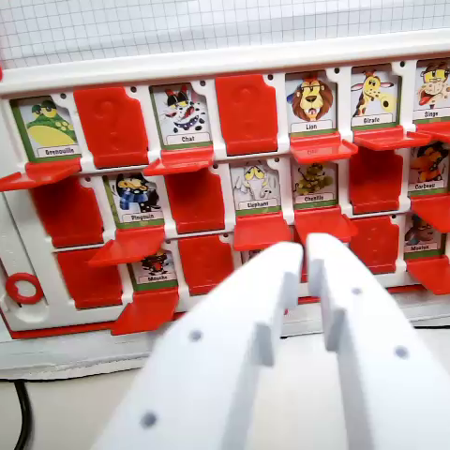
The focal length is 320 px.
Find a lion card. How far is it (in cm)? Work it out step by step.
Position in the image: (312, 101)
Endpoints: (309, 72), (313, 134)
Size in the image = √((313 - 309)² + (134 - 72)²) = 62 px
Physical size ≈ 3.0 cm
Depth = focal length × physical size / size in the image = 320 × 3.0 / 62 = 15.5 cm
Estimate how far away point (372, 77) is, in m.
0.162
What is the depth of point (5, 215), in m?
0.165
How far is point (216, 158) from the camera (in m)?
0.161
